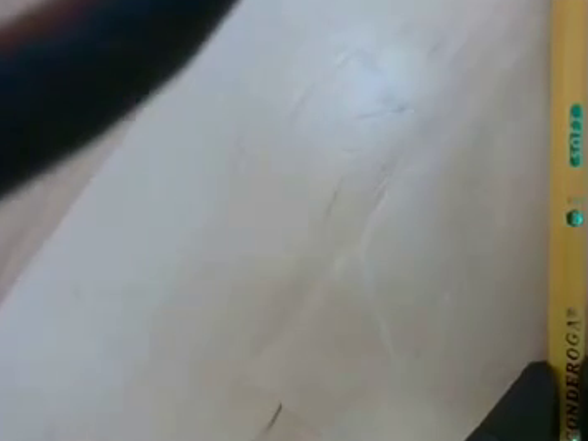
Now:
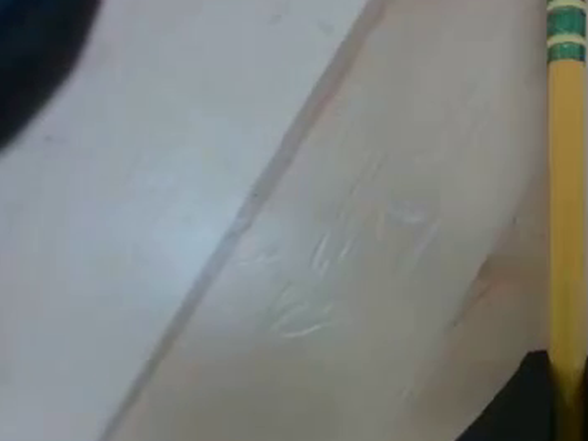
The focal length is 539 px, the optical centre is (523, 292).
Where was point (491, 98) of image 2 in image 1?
out of view
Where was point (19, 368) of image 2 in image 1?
out of view
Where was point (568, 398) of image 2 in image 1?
on the gripper
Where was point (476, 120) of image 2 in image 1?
out of view
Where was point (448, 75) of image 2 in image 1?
out of view
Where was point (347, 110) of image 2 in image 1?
out of view
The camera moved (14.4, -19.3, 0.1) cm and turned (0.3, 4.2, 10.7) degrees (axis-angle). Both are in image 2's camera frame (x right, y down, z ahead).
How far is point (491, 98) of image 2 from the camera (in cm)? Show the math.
Same point in image 1: out of view, so can't triangulate
Depth: about 8.5 cm
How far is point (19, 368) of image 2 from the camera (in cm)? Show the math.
Same point in image 1: out of view, so can't triangulate
Depth: about 8.1 cm
